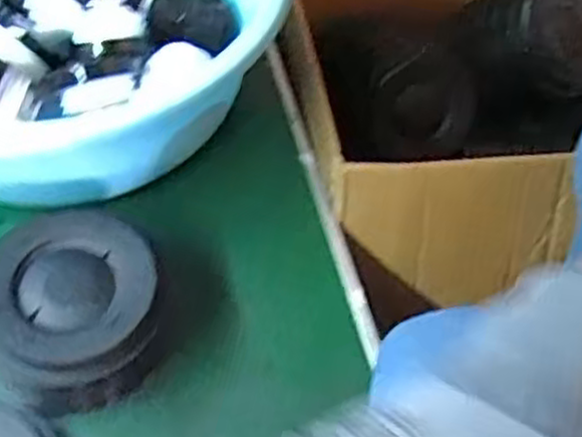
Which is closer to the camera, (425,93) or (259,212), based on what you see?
(259,212)

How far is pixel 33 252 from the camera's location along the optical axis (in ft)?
1.67

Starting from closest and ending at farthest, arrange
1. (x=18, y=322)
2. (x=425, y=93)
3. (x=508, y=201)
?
(x=18, y=322), (x=508, y=201), (x=425, y=93)

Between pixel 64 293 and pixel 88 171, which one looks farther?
pixel 88 171

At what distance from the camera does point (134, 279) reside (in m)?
0.50

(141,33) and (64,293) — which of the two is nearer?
(64,293)

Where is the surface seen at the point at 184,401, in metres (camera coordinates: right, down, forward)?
(-0.070, 0.118, 0.521)

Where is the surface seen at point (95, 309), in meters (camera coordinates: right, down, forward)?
(-0.122, 0.056, 0.489)

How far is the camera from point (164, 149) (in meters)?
0.58

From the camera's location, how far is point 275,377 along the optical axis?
0.55 m

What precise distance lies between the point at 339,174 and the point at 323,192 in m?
0.04

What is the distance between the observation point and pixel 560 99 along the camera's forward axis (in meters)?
0.80

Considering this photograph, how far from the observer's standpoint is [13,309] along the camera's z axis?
0.48 metres

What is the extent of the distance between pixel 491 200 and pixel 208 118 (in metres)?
0.23

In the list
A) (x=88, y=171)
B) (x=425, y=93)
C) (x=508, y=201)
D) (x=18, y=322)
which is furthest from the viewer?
(x=425, y=93)

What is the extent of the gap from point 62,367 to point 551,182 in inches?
15.19

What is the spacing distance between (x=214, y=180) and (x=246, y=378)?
174 mm

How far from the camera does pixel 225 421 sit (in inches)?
20.48

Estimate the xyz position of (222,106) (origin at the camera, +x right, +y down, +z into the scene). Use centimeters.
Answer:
(-5.2, -8.4, 58.1)

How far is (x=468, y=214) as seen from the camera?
626mm

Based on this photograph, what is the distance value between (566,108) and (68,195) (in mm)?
509

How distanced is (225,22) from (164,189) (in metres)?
0.20

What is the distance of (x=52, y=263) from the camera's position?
0.51 metres
